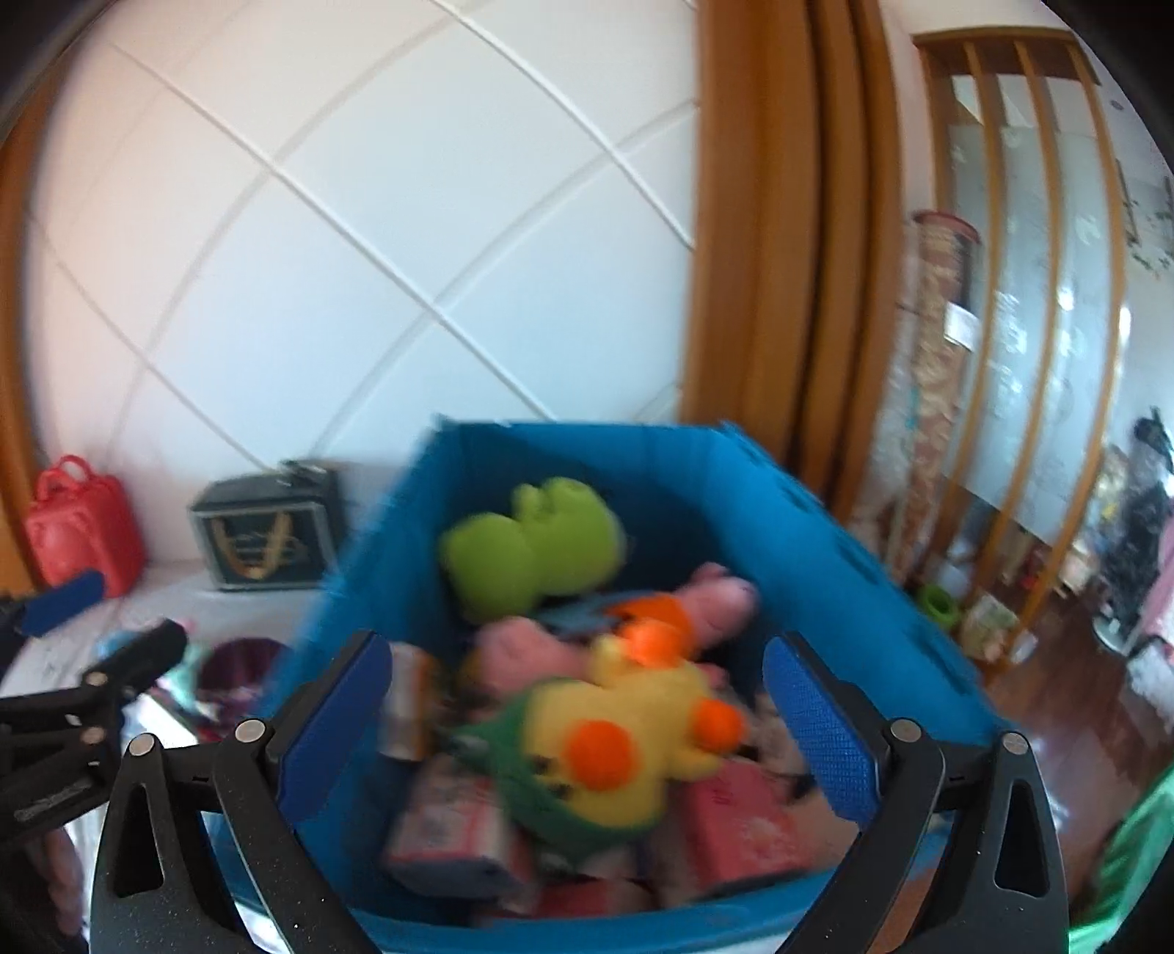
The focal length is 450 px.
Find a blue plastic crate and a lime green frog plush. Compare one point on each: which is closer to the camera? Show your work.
Blue plastic crate: pixel (695, 494), depth ≈ 64.3 cm
Lime green frog plush: pixel (560, 544), depth ≈ 49.8 cm
Depths: 49.8 < 64.3
Closer: lime green frog plush
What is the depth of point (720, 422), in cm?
79.4
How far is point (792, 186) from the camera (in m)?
0.576
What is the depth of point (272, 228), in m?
0.524
